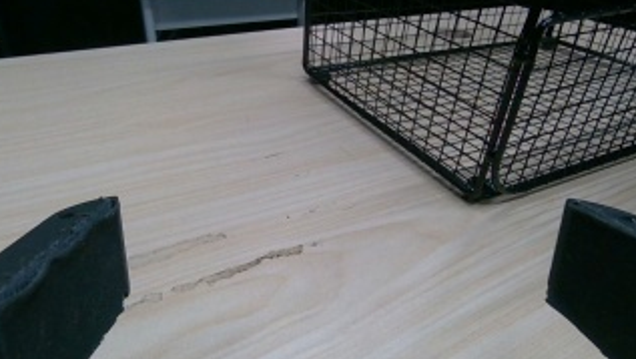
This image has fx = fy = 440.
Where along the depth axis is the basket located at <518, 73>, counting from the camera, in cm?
20.9 cm.
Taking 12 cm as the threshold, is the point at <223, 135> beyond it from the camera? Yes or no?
Yes.
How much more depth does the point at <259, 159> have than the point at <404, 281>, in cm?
8.0 cm.
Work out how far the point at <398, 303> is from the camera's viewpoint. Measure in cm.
18.5 cm.
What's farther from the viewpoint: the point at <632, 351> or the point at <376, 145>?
The point at <376, 145>.
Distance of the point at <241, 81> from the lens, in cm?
38.3 cm.
